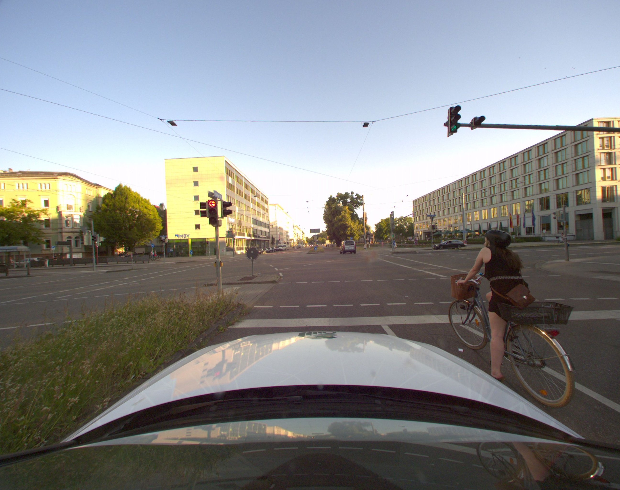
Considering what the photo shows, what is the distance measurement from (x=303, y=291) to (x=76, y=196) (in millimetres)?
61323

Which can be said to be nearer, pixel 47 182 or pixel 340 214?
pixel 47 182

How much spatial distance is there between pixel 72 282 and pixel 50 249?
45.6 meters

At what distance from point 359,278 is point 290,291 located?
397 cm

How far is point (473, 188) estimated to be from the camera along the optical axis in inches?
3071

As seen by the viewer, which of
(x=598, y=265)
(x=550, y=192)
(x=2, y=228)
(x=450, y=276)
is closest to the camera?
(x=450, y=276)

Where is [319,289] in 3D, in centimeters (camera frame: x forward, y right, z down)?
(815, 17, 161)

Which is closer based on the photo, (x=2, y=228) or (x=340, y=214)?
(x=2, y=228)

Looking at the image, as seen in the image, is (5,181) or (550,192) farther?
(550,192)

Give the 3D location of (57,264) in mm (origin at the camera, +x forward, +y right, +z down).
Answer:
(31382, -34818, 2834)

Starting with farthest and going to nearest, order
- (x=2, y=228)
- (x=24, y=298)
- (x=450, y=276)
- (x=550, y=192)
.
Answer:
(x=550, y=192) → (x=2, y=228) → (x=24, y=298) → (x=450, y=276)

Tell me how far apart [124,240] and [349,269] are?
4942 centimetres

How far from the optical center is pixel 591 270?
10.9m

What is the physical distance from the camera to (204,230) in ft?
175

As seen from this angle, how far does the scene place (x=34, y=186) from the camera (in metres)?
43.3

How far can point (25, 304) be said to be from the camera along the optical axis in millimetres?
8601

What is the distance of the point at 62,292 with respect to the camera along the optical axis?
1100 cm

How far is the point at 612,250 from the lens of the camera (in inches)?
738

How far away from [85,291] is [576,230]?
74.3m

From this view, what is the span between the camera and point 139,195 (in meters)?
53.2

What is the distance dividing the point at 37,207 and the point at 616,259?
75906 millimetres

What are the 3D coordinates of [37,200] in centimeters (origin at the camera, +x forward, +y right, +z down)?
(4339, -5169, -802)

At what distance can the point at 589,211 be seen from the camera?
45082 mm
